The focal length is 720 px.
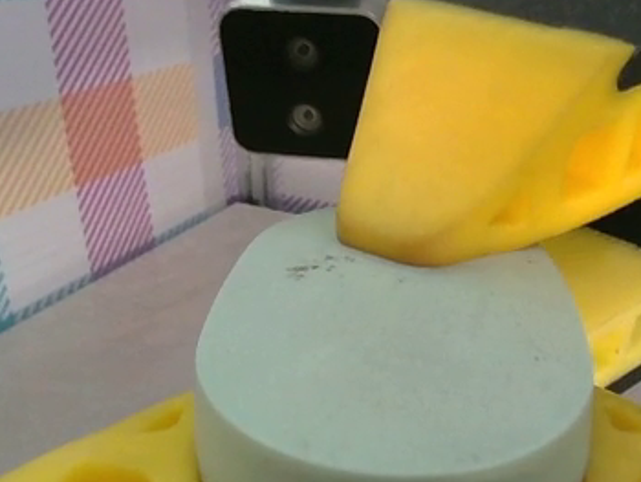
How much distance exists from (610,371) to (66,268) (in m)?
0.649

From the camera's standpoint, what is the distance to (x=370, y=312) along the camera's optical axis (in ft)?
0.248

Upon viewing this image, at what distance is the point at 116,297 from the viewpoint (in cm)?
66.3

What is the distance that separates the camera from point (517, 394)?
0.212 feet

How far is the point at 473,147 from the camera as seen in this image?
0.276ft

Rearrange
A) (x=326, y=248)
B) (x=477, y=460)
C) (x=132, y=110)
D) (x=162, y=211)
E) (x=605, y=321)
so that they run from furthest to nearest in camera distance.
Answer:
(x=162, y=211) > (x=132, y=110) > (x=605, y=321) > (x=326, y=248) > (x=477, y=460)

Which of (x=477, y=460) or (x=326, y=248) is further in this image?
(x=326, y=248)

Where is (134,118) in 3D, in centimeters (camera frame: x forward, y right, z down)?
(74.3, -18.8, -12.6)

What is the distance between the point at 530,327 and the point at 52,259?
0.669 meters

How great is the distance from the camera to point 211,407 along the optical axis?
0.066m

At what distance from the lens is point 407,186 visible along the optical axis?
87 mm

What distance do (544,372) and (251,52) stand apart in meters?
0.131

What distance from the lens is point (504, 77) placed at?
0.084 metres

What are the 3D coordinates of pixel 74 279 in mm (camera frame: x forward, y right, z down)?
(716, -233, 35)

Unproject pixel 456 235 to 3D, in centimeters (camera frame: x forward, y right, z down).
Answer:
(8.4, 1.6, -0.1)

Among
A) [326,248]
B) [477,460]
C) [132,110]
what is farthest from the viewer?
[132,110]

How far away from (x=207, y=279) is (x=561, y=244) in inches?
22.71

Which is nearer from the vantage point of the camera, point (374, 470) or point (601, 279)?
point (374, 470)

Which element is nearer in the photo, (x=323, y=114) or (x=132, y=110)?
(x=323, y=114)

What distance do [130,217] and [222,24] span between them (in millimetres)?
613

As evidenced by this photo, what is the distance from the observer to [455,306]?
7.7cm

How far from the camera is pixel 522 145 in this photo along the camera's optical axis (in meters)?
0.082

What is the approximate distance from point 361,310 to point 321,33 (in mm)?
110
